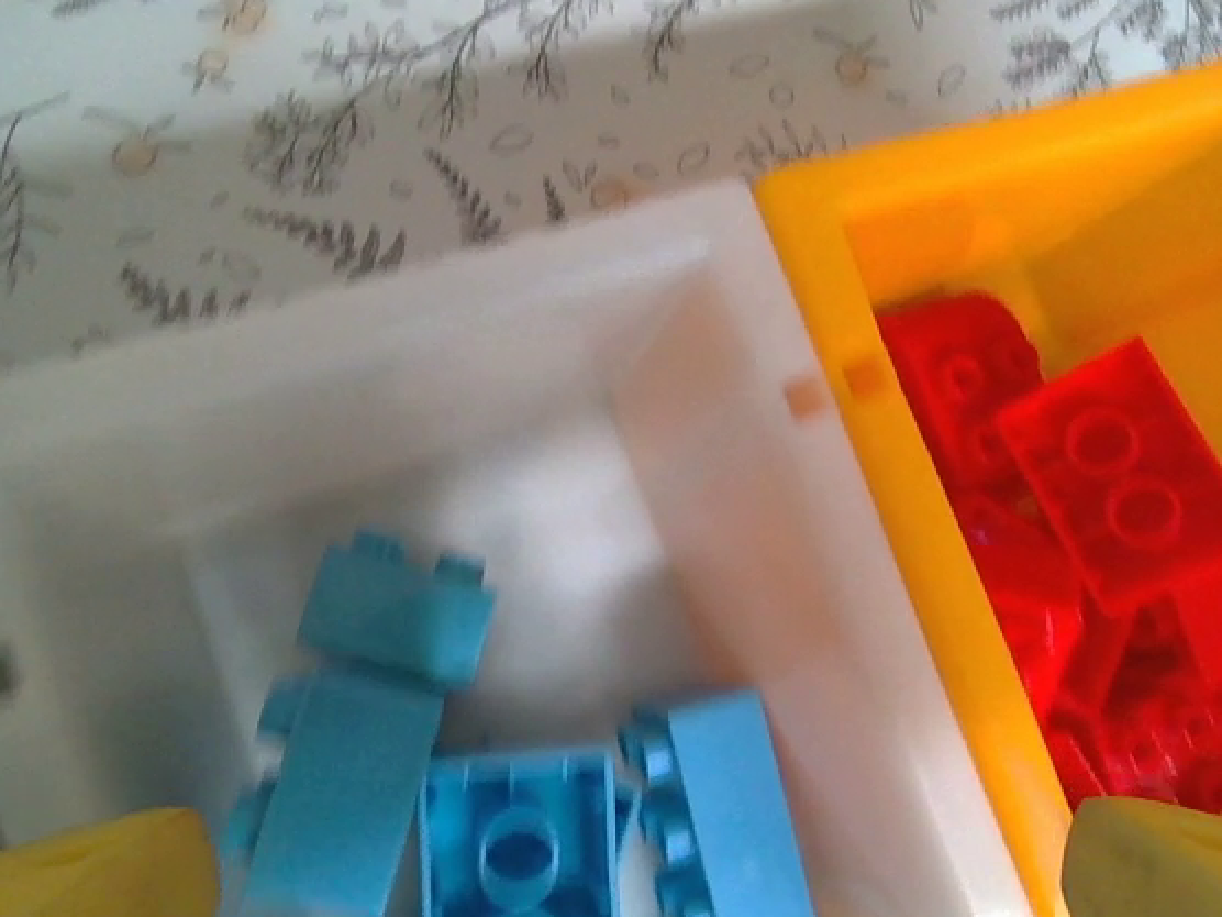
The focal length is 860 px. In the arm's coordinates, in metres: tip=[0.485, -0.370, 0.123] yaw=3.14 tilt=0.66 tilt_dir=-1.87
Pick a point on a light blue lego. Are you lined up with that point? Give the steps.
Light blue lego: at (730, 885)
Going straight down, the gripper lands at: (569, 789)
Gap right in the picture: about 0.032 m
Gap up in the picture: about -0.020 m
Picture right, in the arm's axes = (cos(yaw), sin(yaw)) = (cos(3.14), sin(3.14)) = (-1.000, 0.002)
Picture up, in the arm's axes = (-sin(yaw), cos(yaw)) = (-0.002, -1.000)
Move = gap right * picture right + gap up * picture up = 0.032 * (-1.000, 0.002) + (-0.020) * (-0.002, -1.000) = (-0.032, 0.020) m
New position = tip + move = (0.485, -0.370) + (-0.032, 0.020) = (0.453, -0.350) m
Length of the move = sqrt((-0.032)^2 + 0.020^2) = 0.038 m
Lined up (within 0.02 m)? 0.038 >= 0.02, so no
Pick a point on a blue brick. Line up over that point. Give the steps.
Blue brick: at (519, 907)
Going straight down, the gripper lands at: (569, 789)
Gap right in the picture: about -0.009 m
Gap up in the picture: about -0.017 m
Picture right, in the arm's axes = (cos(yaw), sin(yaw)) = (cos(3.14), sin(3.14)) = (-1.000, 0.002)
Picture up, in the arm's axes = (-sin(yaw), cos(yaw)) = (-0.002, -1.000)
Move = gap right * picture right + gap up * picture up = -0.009 * (-1.000, 0.002) + (-0.017) * (-0.002, -1.000) = (0.009, 0.017) m
New position = tip + move = (0.485, -0.370) + (0.009, 0.017) = (0.494, -0.353) m
Length of the move = sqrt(0.009^2 + 0.017^2) = 0.019 m
Lined up to begin with (within 0.02 m)? 0.019 < 0.02, so yes
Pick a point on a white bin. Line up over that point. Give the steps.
White bin: at (587, 405)
Going straight down, the gripper lands at: (569, 789)
Gap right in the picture: about 0.009 m
Gap up in the picture: about 0.079 m
Picture right, in the arm's axes = (cos(yaw), sin(yaw)) = (cos(3.14), sin(3.14)) = (-1.000, 0.002)
Picture up, in the arm's axes = (-sin(yaw), cos(yaw)) = (-0.002, -1.000)
Move = gap right * picture right + gap up * picture up = 0.009 * (-1.000, 0.002) + 0.079 * (-0.002, -1.000) = (-0.009, -0.079) m
New position = tip + move = (0.485, -0.370) + (-0.009, -0.079) = (0.476, -0.449) m
Length of the move = sqrt((-0.009)^2 + (-0.079)^2) = 0.080 m
Lined up to begin with (within 0.02 m)? 0.080 >= 0.02, so no
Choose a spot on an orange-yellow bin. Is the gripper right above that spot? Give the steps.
Orange-yellow bin: at (1150, 210)
Going straight down, the gripper lands at: (569, 789)
Gap right in the picture: about 0.126 m
Gap up in the picture: about 0.117 m
Picture right, in the arm's axes = (cos(yaw), sin(yaw)) = (cos(3.14), sin(3.14)) = (-1.000, 0.002)
Picture up, in the arm's axes = (-sin(yaw), cos(yaw)) = (-0.002, -1.000)
Move = gap right * picture right + gap up * picture up = 0.126 * (-1.000, 0.002) + 0.117 * (-0.002, -1.000) = (-0.126, -0.117) m
New position = tip + move = (0.485, -0.370) + (-0.126, -0.117) = (0.359, -0.487) m
Length of the move = sqrt((-0.126)^2 + (-0.117)^2) = 0.172 m
Lined up (within 0.02 m)? 0.172 >= 0.02, so no
